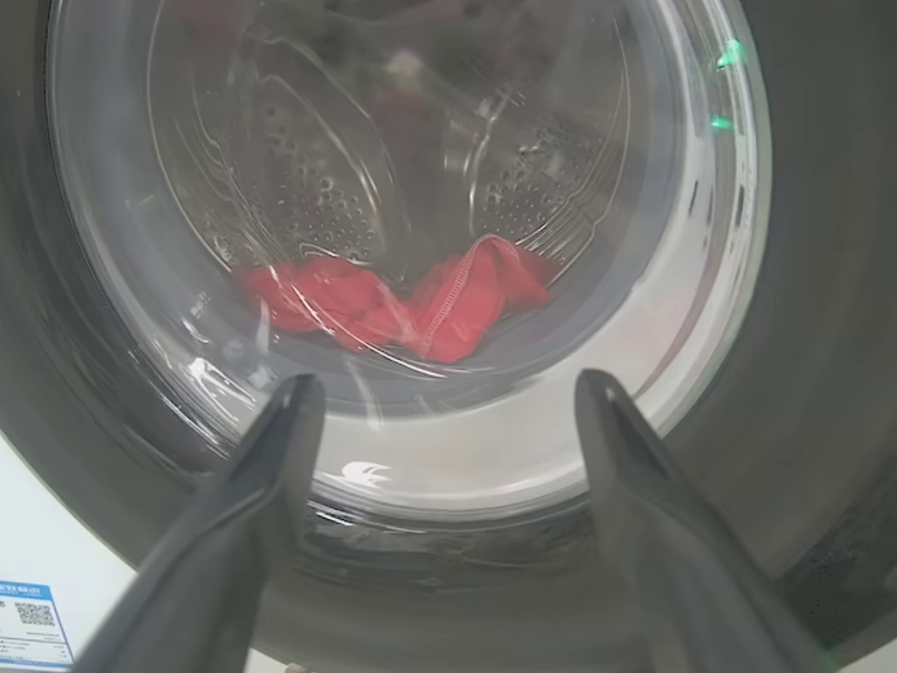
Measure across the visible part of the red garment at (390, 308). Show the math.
True size ≈ 18.6 cm
Edges: (271, 323), (545, 289)
Size in the image = √((545 - 271)² + (323 - 289)²) = 276 px
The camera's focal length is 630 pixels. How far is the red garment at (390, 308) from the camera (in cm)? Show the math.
Depth = focal length · true size / size in the image = 630 · 18.6 / 276 = 42.5 cm
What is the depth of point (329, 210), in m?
0.41
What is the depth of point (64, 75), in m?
0.31
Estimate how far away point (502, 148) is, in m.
0.38
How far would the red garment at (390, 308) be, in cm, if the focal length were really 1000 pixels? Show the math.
Depth = focal length · true size / size in the image = 1000 · 18.6 / 276 = 67.4 cm
